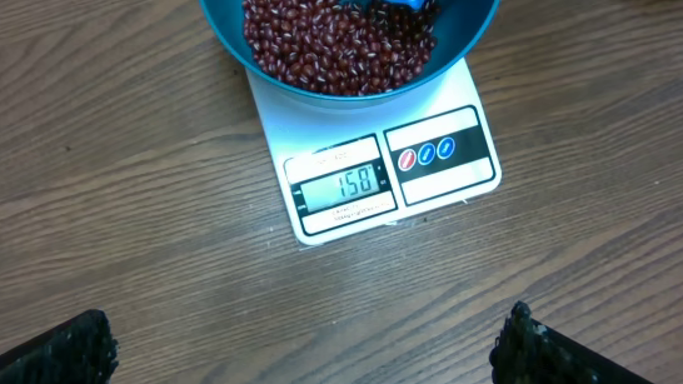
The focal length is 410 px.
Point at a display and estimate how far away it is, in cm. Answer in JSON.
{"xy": [349, 184], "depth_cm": 28.3}
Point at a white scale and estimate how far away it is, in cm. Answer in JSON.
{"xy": [379, 163], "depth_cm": 28.3}
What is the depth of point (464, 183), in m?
0.28
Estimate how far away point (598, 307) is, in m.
0.29
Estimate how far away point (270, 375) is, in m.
0.28
